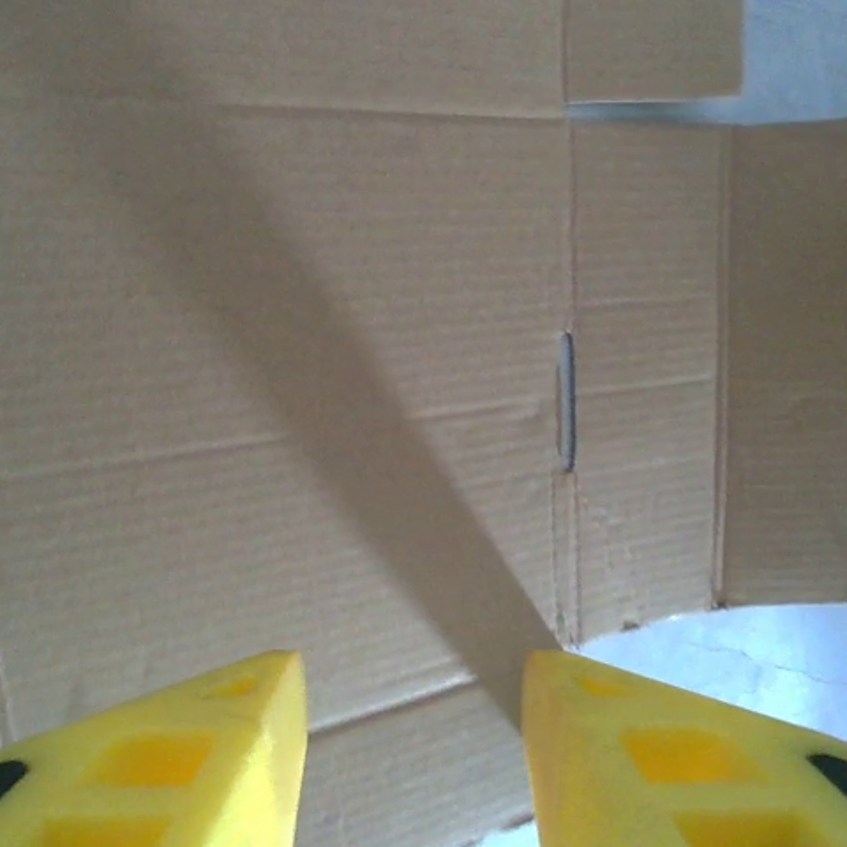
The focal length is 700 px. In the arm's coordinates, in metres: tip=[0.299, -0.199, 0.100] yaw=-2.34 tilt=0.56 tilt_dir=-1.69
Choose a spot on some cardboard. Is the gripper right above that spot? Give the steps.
Cardboard: at (239, 295)
Going straight down, the gripper lands at: (260, 537)
Gap right in the image: about -0.004 m
Gap up in the image: about 0.056 m
Image right, in the arm's axes = (cos(yaw), sin(yaw)) = (cos(-2.34), sin(-2.34)) = (-0.696, -0.718)
Image up, in the arm's axes = (-sin(yaw), cos(yaw)) = (0.718, -0.696)
Move = gap right * image right + gap up * image up = -0.004 * (-0.696, -0.718) + 0.056 * (0.718, -0.696) = (0.043, -0.036) m
Goal = tip + move = (0.299, -0.199) + (0.043, -0.036) = (0.342, -0.235) m
Length of the move = sqrt(0.043^2 + (-0.036)^2) = 0.056 m
Lined up (within 0.02 m)? 0.056 >= 0.02, so no
